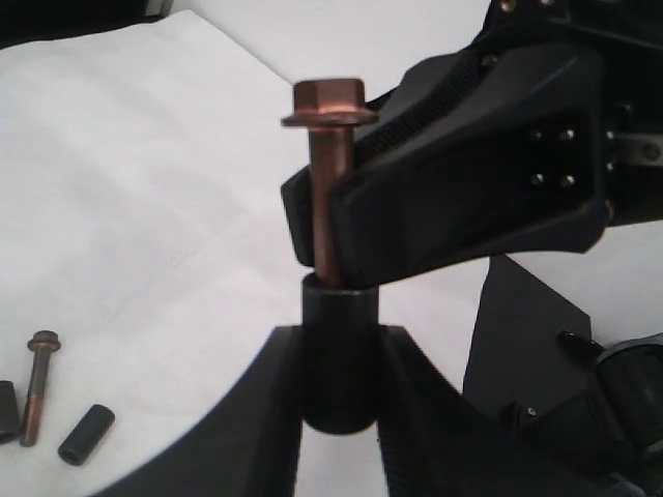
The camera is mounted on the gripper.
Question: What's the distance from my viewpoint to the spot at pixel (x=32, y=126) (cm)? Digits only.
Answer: 48.6

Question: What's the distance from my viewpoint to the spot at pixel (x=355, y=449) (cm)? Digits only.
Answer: 41.6

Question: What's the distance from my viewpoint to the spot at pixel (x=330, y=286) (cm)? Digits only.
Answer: 10.7

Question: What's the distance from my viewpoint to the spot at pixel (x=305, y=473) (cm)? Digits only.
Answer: 38.3

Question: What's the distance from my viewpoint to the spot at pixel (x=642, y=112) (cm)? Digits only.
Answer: 12.3

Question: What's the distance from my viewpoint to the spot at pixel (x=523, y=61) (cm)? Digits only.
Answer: 12.3

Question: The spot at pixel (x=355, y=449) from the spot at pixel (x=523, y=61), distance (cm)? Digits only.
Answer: 36.8

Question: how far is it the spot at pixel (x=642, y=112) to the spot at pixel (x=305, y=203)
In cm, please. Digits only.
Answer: 8.3

